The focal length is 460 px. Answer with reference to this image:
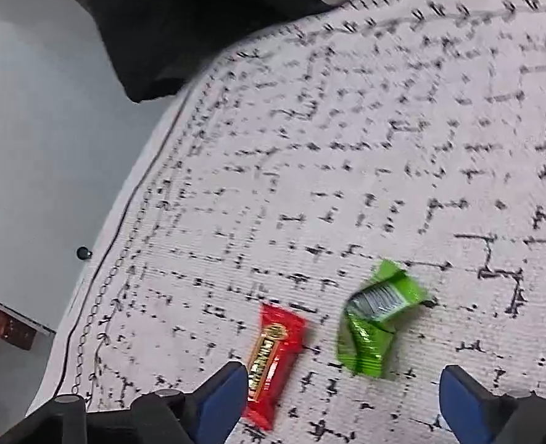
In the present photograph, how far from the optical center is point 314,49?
1.290ft

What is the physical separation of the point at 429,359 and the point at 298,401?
0.264 feet

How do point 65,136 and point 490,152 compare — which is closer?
point 490,152

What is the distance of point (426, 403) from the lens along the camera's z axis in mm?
193

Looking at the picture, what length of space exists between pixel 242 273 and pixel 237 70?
0.846ft

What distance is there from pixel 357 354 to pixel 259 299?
0.100 metres

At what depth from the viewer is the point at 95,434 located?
3.26 inches

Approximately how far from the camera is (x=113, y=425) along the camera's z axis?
0.275ft

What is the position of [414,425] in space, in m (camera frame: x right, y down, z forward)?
(0.063, 0.094, 0.191)

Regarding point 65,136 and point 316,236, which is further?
point 65,136

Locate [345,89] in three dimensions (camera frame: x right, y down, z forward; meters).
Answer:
(0.055, -0.105, 0.349)

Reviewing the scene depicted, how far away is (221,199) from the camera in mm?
380

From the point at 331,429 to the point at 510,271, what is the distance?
121 millimetres

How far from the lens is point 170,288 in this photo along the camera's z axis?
0.366m

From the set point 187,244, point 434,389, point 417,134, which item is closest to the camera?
point 434,389

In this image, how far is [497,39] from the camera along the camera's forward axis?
10.79 inches

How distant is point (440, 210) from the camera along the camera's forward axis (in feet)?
0.800

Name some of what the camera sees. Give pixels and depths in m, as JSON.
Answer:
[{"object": "green packet", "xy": [376, 318], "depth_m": 0.208}]
